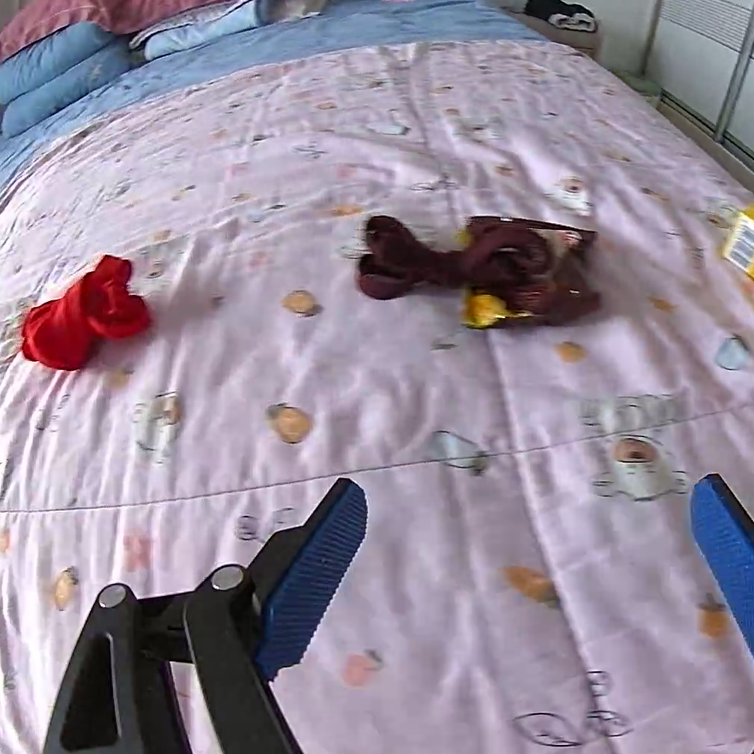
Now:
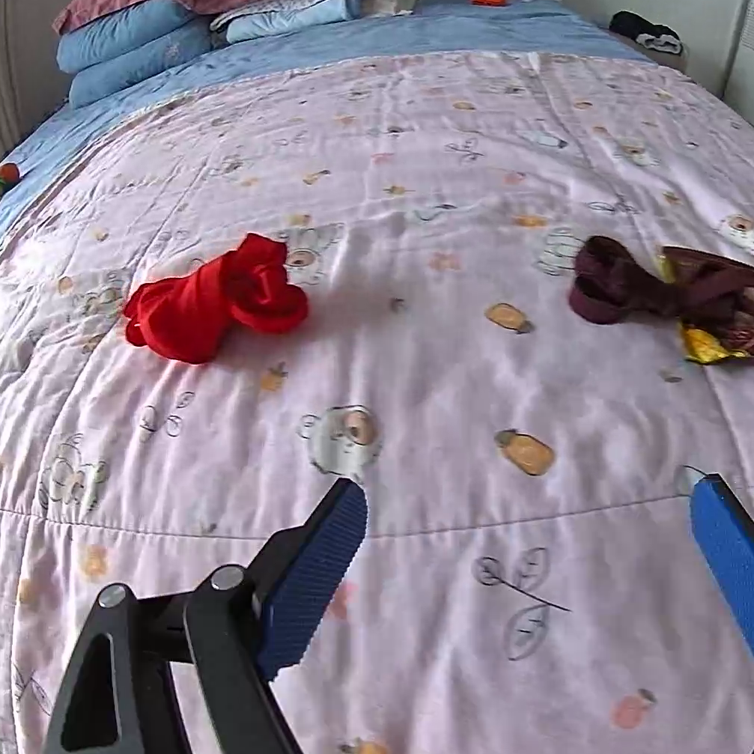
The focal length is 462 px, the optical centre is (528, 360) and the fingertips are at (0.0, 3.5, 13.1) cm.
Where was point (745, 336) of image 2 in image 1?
[536, 296]
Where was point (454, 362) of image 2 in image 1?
[250, 348]
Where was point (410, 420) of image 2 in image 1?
[208, 401]
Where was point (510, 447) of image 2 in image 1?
[278, 419]
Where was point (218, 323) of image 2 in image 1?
[84, 334]
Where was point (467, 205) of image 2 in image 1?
[296, 203]
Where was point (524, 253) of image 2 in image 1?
[332, 241]
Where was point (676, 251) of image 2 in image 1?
[478, 221]
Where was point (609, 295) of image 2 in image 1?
[387, 270]
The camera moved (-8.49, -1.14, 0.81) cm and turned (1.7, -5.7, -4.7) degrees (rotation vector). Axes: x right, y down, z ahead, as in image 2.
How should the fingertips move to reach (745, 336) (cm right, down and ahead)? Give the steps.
Match in image 1: (536, 296)
Lens distortion: too large to triangulate
Depth by eye ≈ 22.0 cm
Right of the camera ≈ 11.2 cm
Down from the camera ≈ -1.2 cm
From the fingertips = (right, down, depth) - fingertips = (11.2, -1.2, 22.0) - (0.0, 3.5, 13.1) = (11.2, -4.7, 8.9) cm
Is that point where the fingertips would close? no
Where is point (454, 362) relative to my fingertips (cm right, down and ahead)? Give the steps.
Match in image 1: (250, 348)
Lens distortion: too large to triangulate
Depth by eye ≈ 20.4 cm
Right of the camera = (x - centre x) · depth / focal length = (454 - 528) · 20.4 / 462 = -3.3 cm
Down from the camera = (y - centre y) · depth / focal length = (362 - 360) · 20.4 / 462 = 0.1 cm
From the fingertips = (right, down, depth) - fingertips = (-3.3, 0.1, 20.4) - (0.0, 3.5, 13.1) = (-3.3, -3.4, 7.3) cm
Is that point where the fingertips would close? no
